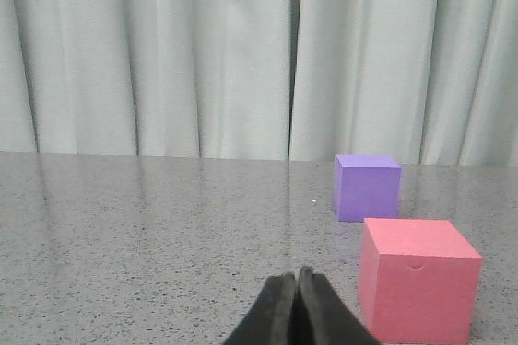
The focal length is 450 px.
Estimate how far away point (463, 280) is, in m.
0.26
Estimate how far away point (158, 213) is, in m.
0.48
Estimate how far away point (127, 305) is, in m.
0.31
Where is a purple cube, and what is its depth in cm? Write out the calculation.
Position in the image: (367, 179)
Edges: (334, 188), (398, 188)
Span in pixels = 398 - 334 = 64 px
True span ≈ 6.7 cm
Depth = focal length * true span / span in pixels = 450 * 6.7 / 64 = 47.1 cm
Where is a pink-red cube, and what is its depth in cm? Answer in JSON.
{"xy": [418, 278], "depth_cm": 26.4}
